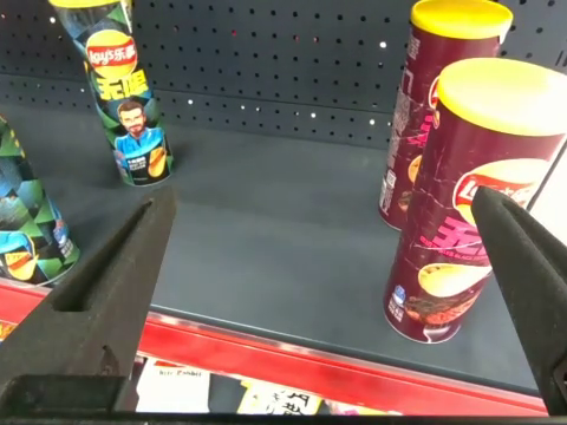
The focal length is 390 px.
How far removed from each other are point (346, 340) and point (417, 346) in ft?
0.186

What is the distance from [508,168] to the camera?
18.0cm

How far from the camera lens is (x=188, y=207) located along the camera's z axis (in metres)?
0.435

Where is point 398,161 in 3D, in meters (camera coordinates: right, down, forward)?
(0.102, -0.046, 0.346)

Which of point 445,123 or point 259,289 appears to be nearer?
point 445,123

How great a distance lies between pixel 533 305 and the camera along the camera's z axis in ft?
0.303

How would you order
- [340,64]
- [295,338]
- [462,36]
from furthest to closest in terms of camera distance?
[340,64], [295,338], [462,36]

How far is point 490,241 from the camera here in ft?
0.381

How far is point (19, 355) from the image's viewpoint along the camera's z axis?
69mm

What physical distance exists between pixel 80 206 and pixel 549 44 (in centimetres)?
52.7

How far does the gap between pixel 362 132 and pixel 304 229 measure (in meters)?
0.176

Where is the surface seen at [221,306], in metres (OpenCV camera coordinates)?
(-0.055, 0.082, 0.340)

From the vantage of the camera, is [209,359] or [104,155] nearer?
[209,359]

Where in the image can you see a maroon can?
(466,215)

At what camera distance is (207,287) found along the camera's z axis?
1.164ft

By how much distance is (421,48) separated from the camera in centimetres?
27.7

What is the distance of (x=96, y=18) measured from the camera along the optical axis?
32.6 centimetres

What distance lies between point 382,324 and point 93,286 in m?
0.277
